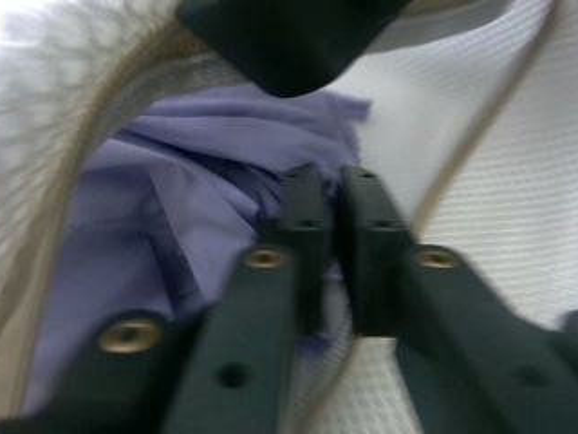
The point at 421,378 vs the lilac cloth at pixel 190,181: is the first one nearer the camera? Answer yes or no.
yes
